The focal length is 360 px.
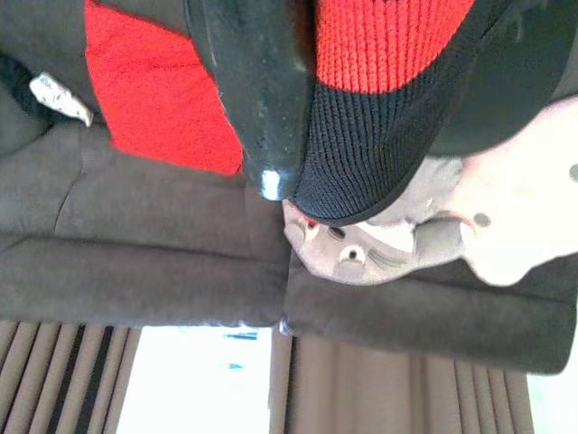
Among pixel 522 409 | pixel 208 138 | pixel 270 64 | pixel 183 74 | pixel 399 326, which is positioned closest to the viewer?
pixel 270 64

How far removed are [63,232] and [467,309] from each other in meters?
1.093

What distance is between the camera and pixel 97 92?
0.705 m

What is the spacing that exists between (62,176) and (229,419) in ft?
2.945

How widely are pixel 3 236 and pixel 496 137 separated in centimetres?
109.7

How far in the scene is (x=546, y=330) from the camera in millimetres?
998

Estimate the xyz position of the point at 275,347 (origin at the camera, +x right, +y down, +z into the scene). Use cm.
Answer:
(-4.9, 40.9, 115.7)

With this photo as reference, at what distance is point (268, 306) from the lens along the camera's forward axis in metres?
0.989

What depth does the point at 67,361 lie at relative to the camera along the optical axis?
1.061 meters

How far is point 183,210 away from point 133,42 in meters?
0.415

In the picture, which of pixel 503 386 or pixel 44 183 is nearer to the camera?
pixel 44 183

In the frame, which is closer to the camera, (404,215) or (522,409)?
(404,215)

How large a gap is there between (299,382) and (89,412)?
632 millimetres

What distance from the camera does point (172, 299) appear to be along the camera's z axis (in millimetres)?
937

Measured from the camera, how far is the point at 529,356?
1.003 metres

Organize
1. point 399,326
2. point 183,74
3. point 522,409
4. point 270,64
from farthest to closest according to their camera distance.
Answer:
point 522,409 > point 399,326 > point 183,74 > point 270,64

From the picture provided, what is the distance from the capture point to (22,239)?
907mm

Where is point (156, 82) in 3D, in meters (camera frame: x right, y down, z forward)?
(-0.248, -0.257, 0.660)

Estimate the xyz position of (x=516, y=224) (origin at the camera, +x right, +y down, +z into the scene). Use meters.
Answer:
(0.479, 0.007, 0.753)

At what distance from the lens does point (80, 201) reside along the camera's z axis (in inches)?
35.68

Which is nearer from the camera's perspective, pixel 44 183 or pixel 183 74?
pixel 183 74

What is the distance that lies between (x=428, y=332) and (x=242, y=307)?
51.2cm

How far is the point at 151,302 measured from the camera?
36.67 inches
